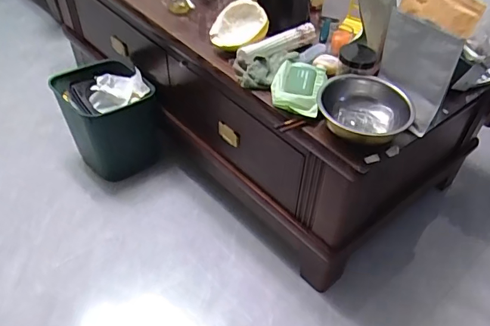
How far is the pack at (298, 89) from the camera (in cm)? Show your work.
Edge pixels: (272, 79), (318, 93)
True size ≈ 10.7 cm
Size in the image = √((318 − 272)² + (93 − 79)²) = 48 px
Focal length ≈ 430 px
Distance from the camera = focal length × true size ÷ size in the image = 430 × 10.7 ÷ 48 = 95.9 cm
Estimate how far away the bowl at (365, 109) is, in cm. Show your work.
Edge pixels: (318, 109), (414, 110)
True size ≈ 20.1 cm
Size in the image = √((414 − 318)² + (110 − 109)²) = 96 px
Distance from the camera = focal length × true size ÷ size in the image = 430 × 20.1 ÷ 96 = 90.0 cm
